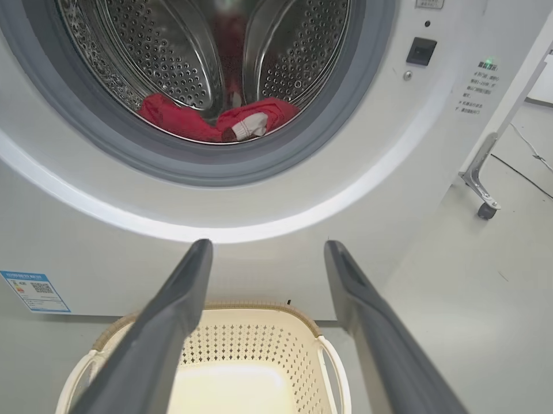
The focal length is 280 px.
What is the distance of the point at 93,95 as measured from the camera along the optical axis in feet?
0.900

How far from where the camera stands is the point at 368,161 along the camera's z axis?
30.3 cm

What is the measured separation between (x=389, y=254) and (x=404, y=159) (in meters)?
0.152

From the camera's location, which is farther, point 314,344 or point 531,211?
point 531,211

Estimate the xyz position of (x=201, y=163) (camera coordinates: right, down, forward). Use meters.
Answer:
(-0.082, -0.048, 0.305)

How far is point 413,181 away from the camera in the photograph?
0.308 metres

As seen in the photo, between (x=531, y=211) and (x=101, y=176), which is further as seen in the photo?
(x=531, y=211)

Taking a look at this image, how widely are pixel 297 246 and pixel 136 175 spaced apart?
208 millimetres

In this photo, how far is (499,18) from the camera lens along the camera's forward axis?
0.209 m

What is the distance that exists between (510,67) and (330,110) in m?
0.158

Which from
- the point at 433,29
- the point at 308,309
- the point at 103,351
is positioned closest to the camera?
the point at 433,29

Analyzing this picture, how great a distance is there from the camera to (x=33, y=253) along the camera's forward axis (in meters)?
0.346

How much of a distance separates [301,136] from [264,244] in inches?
5.69

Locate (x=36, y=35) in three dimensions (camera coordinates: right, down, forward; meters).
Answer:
(-0.198, -0.142, 0.216)

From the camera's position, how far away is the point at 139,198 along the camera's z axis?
32.3 centimetres

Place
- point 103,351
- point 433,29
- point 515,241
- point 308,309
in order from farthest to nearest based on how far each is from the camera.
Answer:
point 515,241 > point 308,309 > point 103,351 > point 433,29

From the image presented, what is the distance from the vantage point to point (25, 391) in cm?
36.1

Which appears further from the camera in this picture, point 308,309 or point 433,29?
point 308,309

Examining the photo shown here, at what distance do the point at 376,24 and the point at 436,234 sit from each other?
70.7 cm

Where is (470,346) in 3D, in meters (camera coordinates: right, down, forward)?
(0.367, 0.265, 0.531)

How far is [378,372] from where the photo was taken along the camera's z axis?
5.8cm

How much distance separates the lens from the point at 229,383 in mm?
410

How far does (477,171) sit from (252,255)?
936 mm
